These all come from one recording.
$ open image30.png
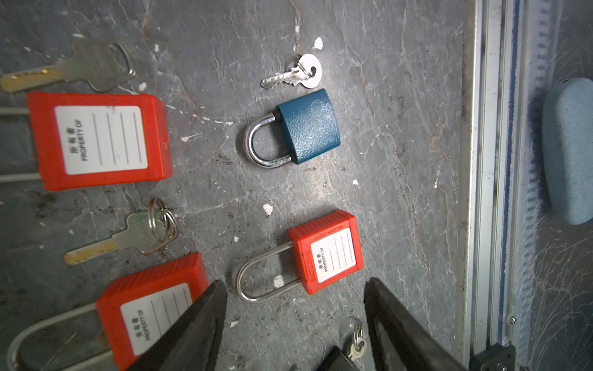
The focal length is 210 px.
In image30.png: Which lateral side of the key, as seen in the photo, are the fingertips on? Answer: right
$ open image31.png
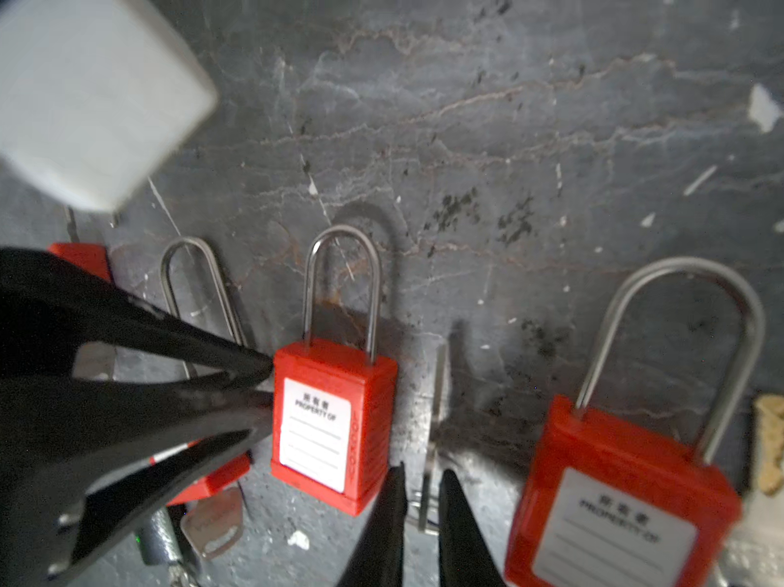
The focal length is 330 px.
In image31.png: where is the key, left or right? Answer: right
